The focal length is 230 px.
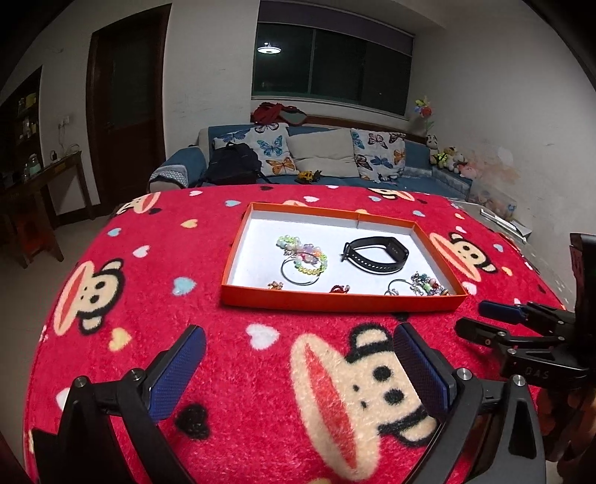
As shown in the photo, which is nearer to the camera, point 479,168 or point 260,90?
point 479,168

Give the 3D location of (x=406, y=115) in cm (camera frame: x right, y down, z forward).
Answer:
(147.8, -195.4, 242.2)

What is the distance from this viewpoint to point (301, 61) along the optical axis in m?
1.899

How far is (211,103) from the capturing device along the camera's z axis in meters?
1.494

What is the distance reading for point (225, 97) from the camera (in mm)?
1500

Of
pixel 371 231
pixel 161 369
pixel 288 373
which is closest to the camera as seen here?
pixel 161 369

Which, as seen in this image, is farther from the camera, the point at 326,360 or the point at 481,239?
the point at 481,239

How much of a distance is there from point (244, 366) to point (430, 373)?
15.7 cm

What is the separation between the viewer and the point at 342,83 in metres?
2.156

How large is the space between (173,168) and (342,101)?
2228 mm

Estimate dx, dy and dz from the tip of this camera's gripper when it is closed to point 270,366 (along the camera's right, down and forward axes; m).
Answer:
(-0.024, 0.059, 0.054)

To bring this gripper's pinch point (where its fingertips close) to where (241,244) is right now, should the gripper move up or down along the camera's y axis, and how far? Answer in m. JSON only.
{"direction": "up", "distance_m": 0.054}

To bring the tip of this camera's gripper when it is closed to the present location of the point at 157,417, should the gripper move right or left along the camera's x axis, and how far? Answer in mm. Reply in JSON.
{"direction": "left", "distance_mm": 49}

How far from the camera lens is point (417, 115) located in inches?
88.29

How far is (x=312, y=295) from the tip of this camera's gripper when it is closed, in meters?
0.089

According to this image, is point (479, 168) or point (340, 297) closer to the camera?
point (340, 297)

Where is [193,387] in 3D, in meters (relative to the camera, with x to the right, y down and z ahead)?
(-0.089, 0.109, 0.157)

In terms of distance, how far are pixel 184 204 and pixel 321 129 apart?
1737 millimetres

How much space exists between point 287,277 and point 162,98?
6.810 feet

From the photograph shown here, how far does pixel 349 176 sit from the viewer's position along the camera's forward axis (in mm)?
1757

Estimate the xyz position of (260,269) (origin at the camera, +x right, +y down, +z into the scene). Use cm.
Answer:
(-4.7, 1.3, 28.0)

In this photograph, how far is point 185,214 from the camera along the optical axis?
0.390 meters

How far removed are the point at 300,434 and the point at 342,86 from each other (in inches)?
120.96

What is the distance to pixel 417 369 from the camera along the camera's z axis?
0.261 feet

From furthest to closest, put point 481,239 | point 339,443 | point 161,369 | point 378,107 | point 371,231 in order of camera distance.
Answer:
1. point 378,107
2. point 481,239
3. point 371,231
4. point 339,443
5. point 161,369

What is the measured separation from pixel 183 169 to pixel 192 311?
1219 millimetres

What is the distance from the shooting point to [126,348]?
0.559 ft
